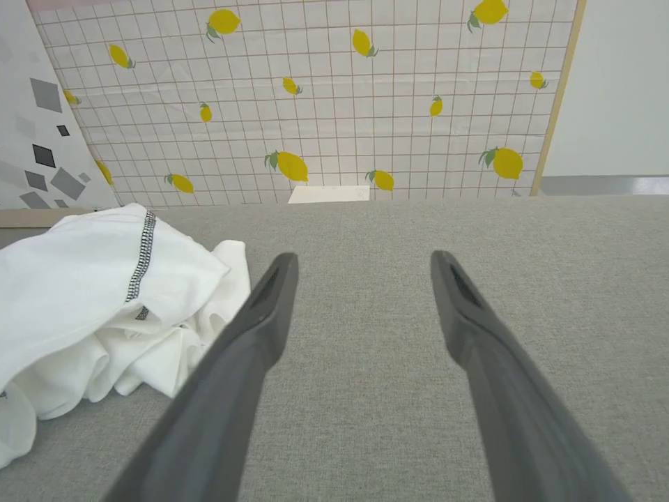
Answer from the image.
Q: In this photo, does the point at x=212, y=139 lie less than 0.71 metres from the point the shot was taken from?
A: No.
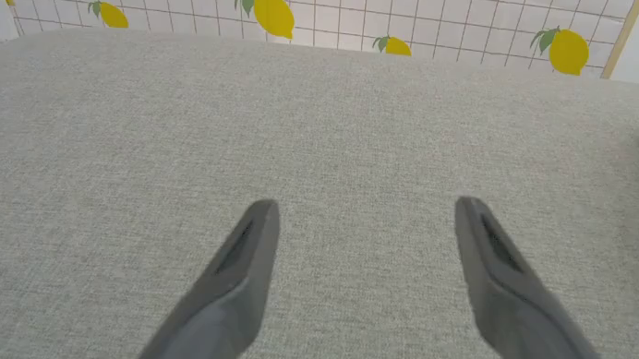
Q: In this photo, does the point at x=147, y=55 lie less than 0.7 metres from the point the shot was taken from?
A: Yes.
